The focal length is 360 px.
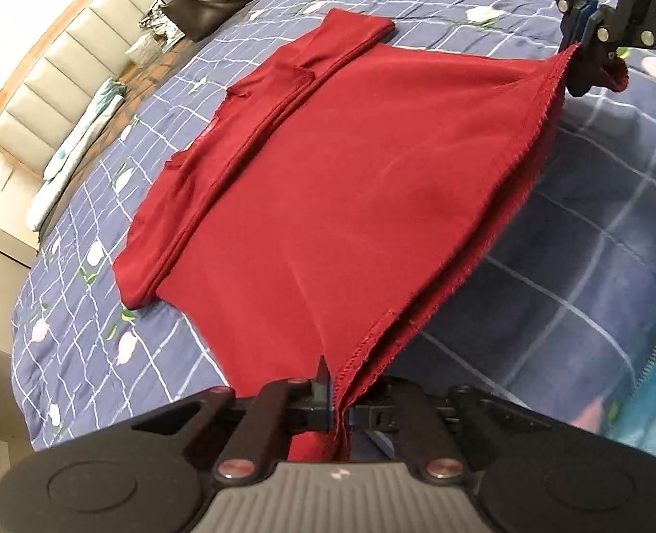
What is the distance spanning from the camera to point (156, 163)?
55.3 cm

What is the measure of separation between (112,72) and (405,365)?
188.7cm

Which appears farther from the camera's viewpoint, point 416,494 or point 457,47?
point 457,47

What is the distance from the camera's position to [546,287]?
0.657ft

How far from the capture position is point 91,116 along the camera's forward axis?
3.469 ft

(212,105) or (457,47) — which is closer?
(457,47)

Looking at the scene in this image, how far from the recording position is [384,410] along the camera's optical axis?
95 millimetres

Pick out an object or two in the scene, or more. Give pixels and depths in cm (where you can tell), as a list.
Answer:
- padded grey headboard [51,96]
- red shirt [338,177]: 30.6 cm
- bed [577,254]: 19.8 cm
- blue checked bedspread [601,245]: 19.2 cm

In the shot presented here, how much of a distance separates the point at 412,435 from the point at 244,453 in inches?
1.42

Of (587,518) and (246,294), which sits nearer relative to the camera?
(587,518)

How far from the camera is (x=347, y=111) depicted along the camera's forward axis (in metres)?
0.353

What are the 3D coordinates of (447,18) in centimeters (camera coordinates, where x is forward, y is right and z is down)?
(37.5, 15.7, -33.8)

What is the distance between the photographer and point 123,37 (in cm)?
126.0

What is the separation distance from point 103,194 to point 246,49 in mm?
411

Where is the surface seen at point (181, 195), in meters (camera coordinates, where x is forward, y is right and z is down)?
(0.419, -0.186, -0.091)

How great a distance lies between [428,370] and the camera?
0.216 metres

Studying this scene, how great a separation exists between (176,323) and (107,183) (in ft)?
1.565

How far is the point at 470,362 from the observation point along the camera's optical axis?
20.4cm
